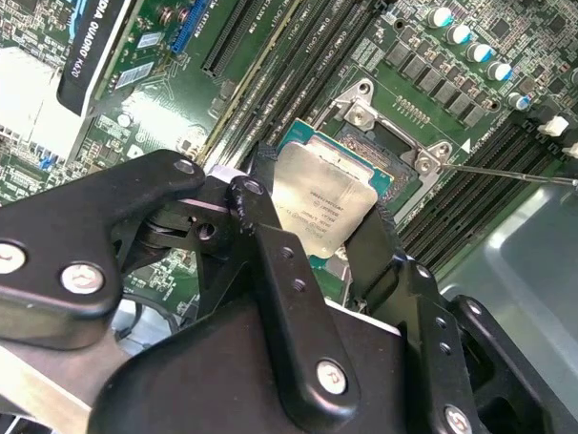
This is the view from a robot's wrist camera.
* **viewer distance to the spot at (185, 303):** 259mm
* **point-to-point distance the spot at (286, 43)–the spot at (207, 24):** 38mm
* **depth of the spot at (251, 340):** 71mm
* **camera range to the spot at (66, 114):** 188mm
* **shallower of the spot at (575, 293) and the spot at (107, 205):** the spot at (107, 205)
* **the spot at (207, 24) range from camera:** 177mm
* **measured depth of the spot at (286, 43):** 180mm
* **estimated 3D distance, the spot at (107, 205) to the spot at (575, 293):** 199mm
